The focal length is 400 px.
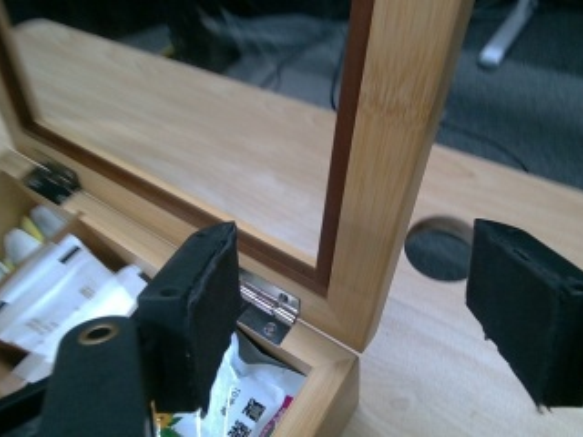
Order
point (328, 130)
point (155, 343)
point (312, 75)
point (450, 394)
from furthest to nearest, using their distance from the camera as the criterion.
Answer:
point (312, 75), point (328, 130), point (450, 394), point (155, 343)

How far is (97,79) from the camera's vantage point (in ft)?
1.353

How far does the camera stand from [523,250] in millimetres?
78

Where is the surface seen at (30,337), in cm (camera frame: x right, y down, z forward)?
(-11.5, 5.3, 18.4)

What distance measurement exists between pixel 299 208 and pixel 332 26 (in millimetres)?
1595

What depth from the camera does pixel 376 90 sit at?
3.68 inches

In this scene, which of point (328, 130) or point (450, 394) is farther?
point (328, 130)

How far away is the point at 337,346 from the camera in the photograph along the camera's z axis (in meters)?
0.143

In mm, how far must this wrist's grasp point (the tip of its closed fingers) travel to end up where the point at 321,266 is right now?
26

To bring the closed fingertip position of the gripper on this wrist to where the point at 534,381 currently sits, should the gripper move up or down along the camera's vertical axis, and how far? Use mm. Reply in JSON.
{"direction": "down", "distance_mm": 24}

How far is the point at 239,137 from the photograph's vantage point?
1.087 ft

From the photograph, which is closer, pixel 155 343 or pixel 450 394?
pixel 155 343

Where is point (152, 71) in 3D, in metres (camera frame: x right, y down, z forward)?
(-0.139, -0.147, 0.408)

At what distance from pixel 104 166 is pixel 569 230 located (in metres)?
0.271

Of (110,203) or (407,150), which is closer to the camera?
(407,150)

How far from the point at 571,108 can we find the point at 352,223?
1.454 meters

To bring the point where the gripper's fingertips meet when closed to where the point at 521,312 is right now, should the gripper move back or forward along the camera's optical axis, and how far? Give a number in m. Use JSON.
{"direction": "back", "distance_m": 0.037}

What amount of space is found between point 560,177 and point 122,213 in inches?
47.36

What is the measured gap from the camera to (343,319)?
0.139m

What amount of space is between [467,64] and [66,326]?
1.556 m

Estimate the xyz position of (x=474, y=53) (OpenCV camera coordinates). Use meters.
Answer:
(0.692, -0.623, 1.440)

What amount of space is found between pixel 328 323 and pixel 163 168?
22.4 cm

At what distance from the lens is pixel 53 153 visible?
213 millimetres

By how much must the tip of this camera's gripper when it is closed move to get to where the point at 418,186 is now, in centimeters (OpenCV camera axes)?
(1.9, -1.6, -0.1)

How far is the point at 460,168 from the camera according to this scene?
28.0cm

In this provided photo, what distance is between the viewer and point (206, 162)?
31.8cm

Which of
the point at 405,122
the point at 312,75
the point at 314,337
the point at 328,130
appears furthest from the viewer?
the point at 312,75
